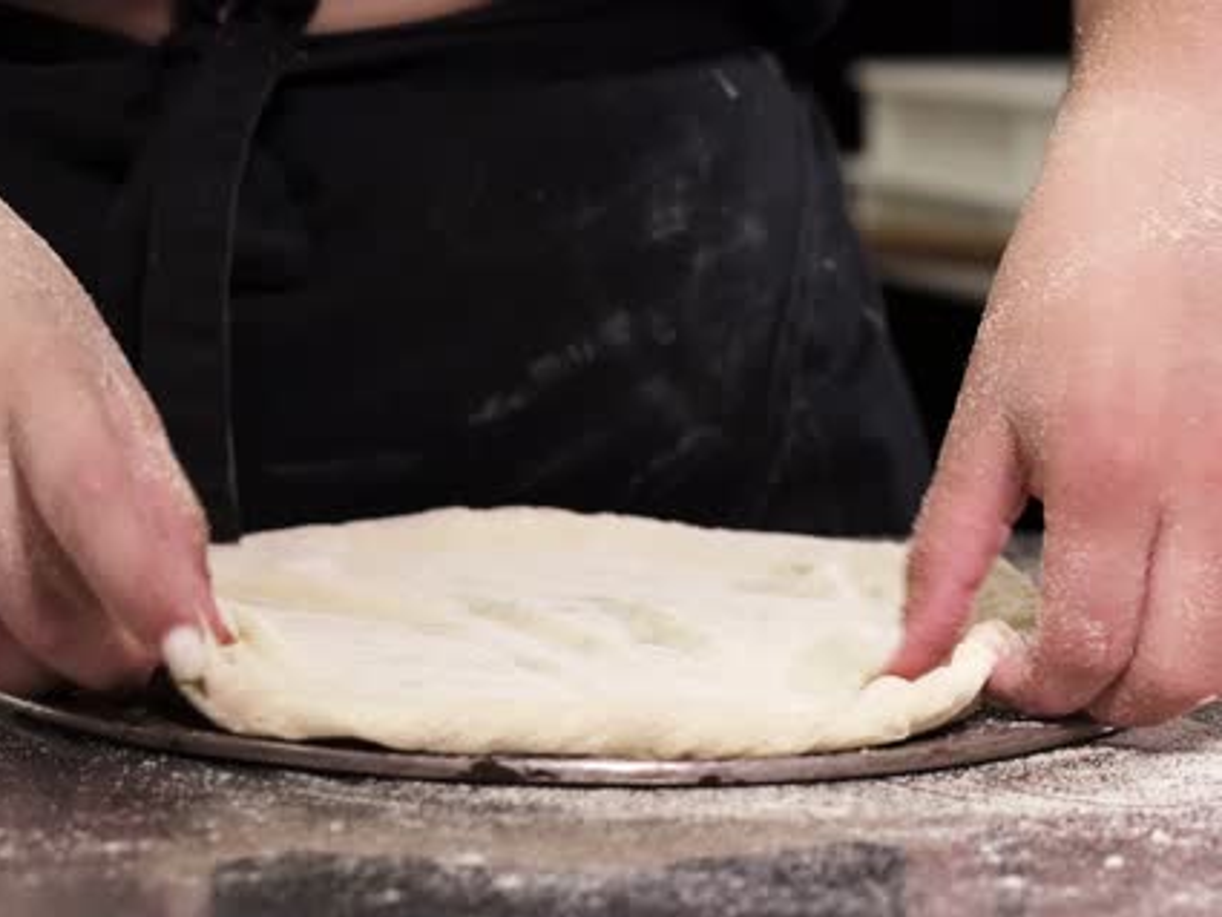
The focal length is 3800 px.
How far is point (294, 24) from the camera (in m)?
1.24
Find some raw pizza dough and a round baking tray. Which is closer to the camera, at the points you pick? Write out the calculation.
Raw pizza dough: pixel (573, 639), depth ~ 107.7 cm
Round baking tray: pixel (355, 757), depth ~ 97.2 cm
Compare the depths: 97.2 < 107.7
Answer: round baking tray
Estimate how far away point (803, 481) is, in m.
1.34
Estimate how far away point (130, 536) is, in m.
0.97
